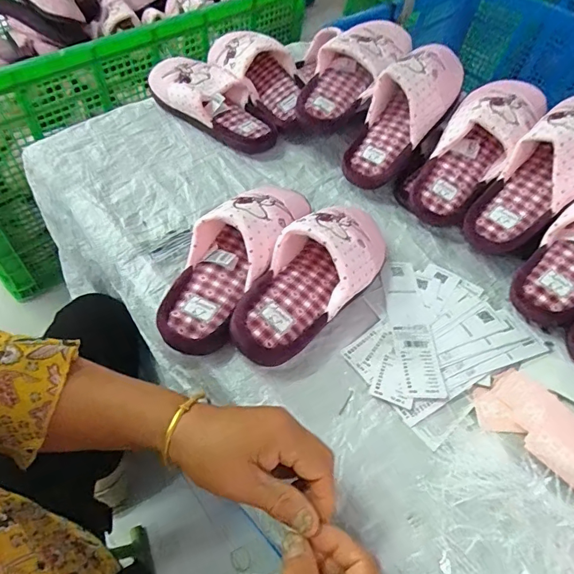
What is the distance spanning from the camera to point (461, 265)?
568 mm

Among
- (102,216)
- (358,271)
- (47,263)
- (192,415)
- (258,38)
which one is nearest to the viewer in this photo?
(192,415)

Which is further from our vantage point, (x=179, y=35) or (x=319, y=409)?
(x=179, y=35)

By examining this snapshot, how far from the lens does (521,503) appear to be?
0.365m

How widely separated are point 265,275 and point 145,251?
0.530ft

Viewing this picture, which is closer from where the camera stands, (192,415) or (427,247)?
(192,415)

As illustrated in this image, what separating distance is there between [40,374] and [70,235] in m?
0.322

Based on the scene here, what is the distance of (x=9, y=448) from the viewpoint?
1.047ft

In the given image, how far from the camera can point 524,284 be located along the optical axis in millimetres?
508

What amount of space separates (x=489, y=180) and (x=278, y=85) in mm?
372

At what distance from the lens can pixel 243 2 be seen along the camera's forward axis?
3.220 ft

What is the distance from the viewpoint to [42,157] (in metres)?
0.596

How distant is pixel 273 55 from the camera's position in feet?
2.289

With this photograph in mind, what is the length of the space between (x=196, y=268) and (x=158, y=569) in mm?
633

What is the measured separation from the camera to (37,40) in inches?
41.42

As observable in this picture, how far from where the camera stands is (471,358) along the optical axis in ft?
1.532

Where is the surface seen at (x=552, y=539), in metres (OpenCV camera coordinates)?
(0.219, 0.208, 0.348)

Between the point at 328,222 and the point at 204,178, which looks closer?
the point at 328,222

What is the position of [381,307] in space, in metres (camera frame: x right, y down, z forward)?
(0.114, 0.025, 0.508)

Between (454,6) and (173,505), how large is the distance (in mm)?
1420

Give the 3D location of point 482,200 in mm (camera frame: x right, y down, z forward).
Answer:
(262, -116, 565)

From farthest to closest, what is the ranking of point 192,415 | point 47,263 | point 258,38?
point 47,263 > point 258,38 > point 192,415

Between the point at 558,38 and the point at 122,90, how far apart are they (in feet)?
4.160
